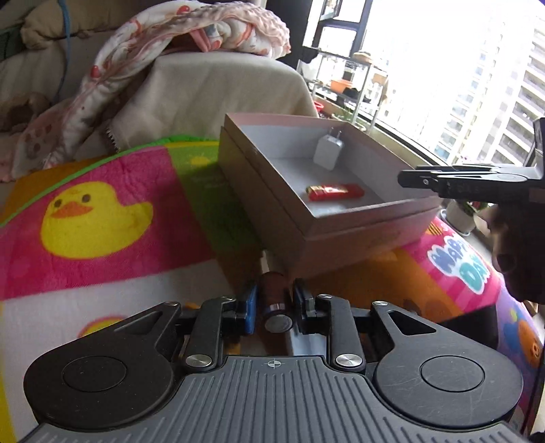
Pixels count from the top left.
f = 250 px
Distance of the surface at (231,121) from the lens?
About 0.259 m from the camera.
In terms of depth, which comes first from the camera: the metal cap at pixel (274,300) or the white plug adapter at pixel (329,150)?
The nearer one is the metal cap.
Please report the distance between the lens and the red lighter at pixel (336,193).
0.279 m or so.
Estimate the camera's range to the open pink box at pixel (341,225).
It's roughly 0.167 m from the lens.
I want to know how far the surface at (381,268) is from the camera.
Around 0.225 m.
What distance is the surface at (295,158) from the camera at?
Looks like 0.346 m.
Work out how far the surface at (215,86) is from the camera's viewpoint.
About 0.324 m from the camera.
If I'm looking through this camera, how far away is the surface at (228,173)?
About 0.274 m from the camera.
